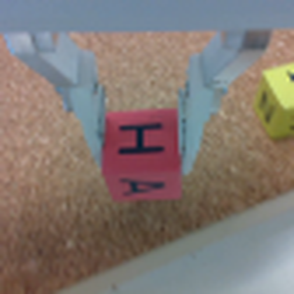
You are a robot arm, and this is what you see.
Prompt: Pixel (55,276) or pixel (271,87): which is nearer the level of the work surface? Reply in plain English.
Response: Pixel (55,276) is lower.

